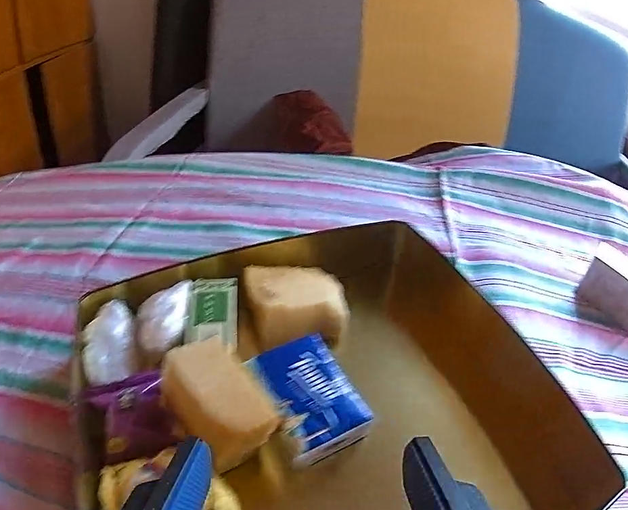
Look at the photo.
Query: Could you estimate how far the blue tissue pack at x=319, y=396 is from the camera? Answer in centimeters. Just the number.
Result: 23.0
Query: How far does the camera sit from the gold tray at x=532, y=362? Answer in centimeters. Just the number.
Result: 23.8
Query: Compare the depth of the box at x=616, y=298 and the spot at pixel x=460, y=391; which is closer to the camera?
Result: spot at pixel x=460, y=391
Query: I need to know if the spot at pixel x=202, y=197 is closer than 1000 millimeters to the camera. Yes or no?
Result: Yes.
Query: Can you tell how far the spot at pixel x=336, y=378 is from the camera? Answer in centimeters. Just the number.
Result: 23.9
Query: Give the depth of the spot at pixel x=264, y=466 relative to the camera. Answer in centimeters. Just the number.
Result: 21.9
